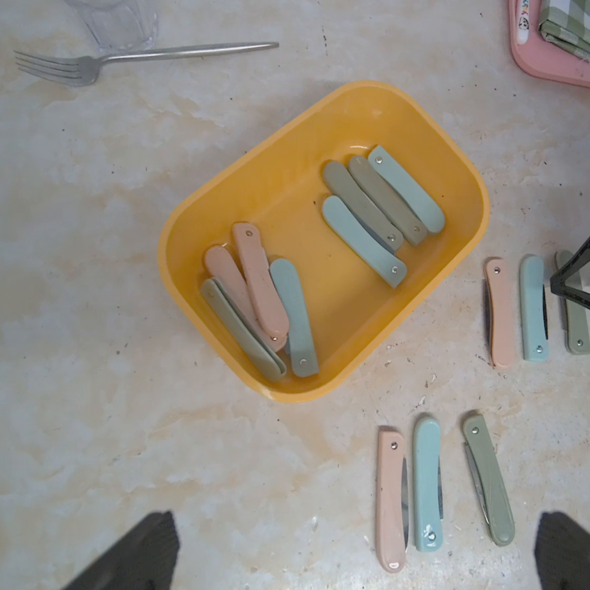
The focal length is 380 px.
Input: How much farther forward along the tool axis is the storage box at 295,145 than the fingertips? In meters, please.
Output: approx. 0.277 meters
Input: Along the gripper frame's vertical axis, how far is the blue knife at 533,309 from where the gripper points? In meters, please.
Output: down 0.079 meters
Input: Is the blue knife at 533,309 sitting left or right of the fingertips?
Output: right
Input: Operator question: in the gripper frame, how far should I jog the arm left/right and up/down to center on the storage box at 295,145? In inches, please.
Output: left 1.5 inches and up 2.2 inches
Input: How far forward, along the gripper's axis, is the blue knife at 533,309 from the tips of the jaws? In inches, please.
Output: approx. 10.1 inches
